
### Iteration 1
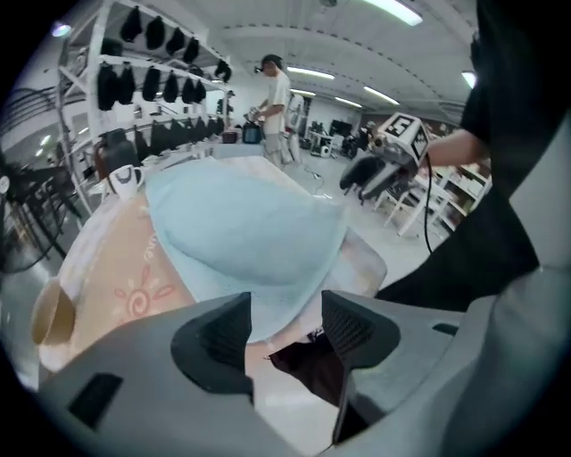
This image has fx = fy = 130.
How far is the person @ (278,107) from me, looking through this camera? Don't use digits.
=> One thousand one hundred fifty-six millimetres.
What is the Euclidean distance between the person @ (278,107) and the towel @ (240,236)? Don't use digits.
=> One thousand five hundred eighty-three millimetres.
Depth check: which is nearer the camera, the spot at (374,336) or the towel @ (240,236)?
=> The spot at (374,336).
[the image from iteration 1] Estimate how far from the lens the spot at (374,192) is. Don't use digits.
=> Two hundred fourteen millimetres.
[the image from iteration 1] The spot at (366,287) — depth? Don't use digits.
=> One hundred seventy-two millimetres.

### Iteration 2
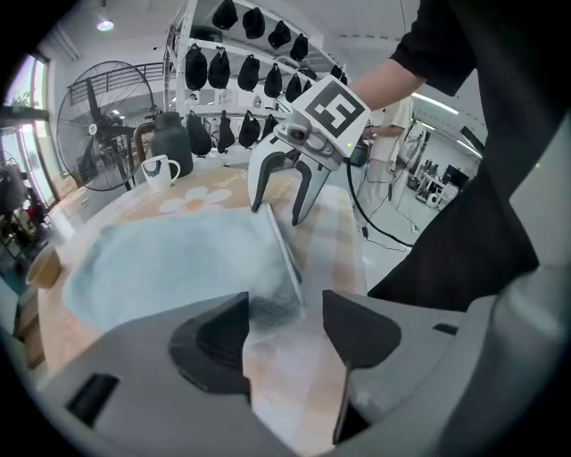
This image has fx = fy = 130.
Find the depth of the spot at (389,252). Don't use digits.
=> One thousand three hundred thirteen millimetres.
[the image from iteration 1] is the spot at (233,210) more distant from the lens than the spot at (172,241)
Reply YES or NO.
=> YES.
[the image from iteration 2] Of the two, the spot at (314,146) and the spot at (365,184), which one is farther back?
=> The spot at (365,184).
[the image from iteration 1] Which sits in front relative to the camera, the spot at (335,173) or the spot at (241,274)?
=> The spot at (241,274).
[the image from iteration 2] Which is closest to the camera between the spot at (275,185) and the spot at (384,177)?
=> The spot at (275,185).
